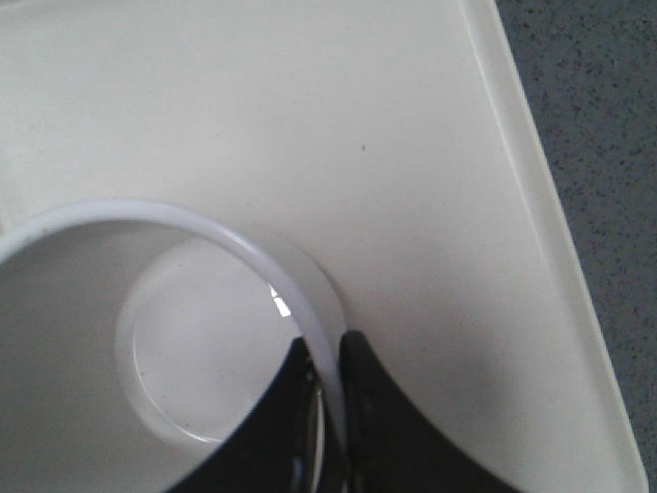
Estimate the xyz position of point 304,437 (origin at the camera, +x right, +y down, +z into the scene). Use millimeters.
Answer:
(-4, 29, 78)

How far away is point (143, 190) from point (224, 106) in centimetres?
4.5

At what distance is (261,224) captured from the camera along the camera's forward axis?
0.665 ft

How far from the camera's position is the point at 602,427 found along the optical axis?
0.230 metres

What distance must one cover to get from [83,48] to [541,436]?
244mm

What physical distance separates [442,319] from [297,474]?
0.159m

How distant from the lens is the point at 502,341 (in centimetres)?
22.3

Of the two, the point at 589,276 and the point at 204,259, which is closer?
the point at 204,259

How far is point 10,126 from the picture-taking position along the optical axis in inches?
7.27

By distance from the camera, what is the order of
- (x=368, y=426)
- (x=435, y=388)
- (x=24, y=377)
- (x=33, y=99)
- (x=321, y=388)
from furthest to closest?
(x=435, y=388), (x=33, y=99), (x=24, y=377), (x=321, y=388), (x=368, y=426)

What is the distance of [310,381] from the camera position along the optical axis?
0.094 m

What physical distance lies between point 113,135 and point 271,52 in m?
0.069

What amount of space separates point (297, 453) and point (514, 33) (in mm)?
214

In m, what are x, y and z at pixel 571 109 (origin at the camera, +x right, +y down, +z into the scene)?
(0.109, -0.062, 0.231)

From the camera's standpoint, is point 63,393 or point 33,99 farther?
point 33,99

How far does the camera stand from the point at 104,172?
19.1 centimetres

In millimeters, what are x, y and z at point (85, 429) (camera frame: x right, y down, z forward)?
(-73, 55, 157)

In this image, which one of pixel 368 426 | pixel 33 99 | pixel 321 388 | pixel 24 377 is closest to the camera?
pixel 368 426

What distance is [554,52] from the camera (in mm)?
229

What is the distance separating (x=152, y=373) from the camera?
18.9 centimetres

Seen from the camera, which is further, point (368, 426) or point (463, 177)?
point (463, 177)

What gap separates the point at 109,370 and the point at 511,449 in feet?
0.548

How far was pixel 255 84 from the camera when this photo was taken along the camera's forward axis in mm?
202
